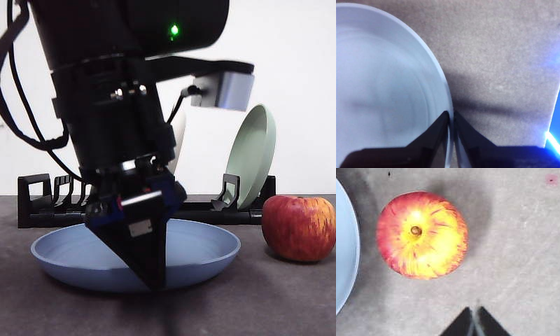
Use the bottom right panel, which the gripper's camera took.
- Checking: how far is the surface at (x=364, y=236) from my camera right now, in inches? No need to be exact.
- About 15 inches from the camera.
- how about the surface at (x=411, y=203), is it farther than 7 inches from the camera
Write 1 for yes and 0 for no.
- 1
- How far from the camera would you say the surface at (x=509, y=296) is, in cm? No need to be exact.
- 32 centimetres, roughly.
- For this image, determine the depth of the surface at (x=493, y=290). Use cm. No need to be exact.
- 33 centimetres from the camera.
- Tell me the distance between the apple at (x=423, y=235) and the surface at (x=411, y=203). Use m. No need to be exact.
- It comes to 0.03 metres.
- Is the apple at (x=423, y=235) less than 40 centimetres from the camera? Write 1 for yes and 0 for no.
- 1
